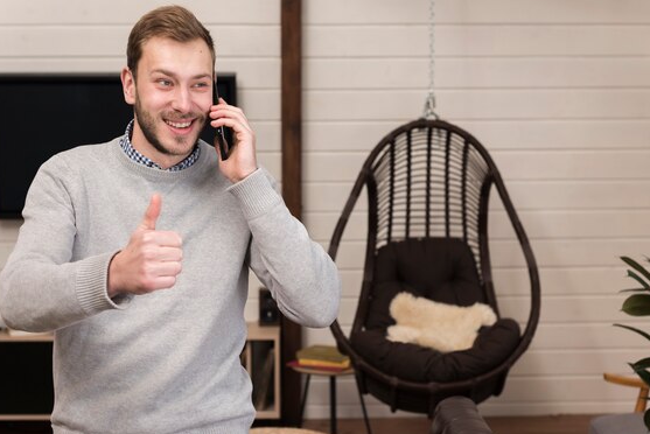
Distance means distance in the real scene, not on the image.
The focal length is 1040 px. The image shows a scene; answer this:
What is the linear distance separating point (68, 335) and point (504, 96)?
11.7ft

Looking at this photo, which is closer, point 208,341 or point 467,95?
point 208,341

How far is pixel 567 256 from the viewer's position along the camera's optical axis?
199 inches

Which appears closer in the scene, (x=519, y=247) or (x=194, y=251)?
(x=194, y=251)

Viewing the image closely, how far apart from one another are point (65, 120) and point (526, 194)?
2.20m

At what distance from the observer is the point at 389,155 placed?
188 inches

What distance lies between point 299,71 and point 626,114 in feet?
5.24

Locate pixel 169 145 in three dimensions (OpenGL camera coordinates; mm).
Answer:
(-274, 127, -1833)

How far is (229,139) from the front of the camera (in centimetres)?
187

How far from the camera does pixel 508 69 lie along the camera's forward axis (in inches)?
195

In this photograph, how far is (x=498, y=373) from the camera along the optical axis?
3.97 metres

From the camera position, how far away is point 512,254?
5.03 metres

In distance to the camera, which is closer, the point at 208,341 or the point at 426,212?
the point at 208,341

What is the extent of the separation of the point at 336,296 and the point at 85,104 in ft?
10.5

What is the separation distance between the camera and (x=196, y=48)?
1811mm

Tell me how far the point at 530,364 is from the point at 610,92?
1379 mm

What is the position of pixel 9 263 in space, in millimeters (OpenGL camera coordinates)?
(-495, -72, -1633)

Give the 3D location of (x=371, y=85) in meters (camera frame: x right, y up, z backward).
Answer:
(0.22, 0.62, -4.93)

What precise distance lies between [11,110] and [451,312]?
2.20m

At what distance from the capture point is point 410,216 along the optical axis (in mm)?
4817

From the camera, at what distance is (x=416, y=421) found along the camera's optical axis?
497 centimetres
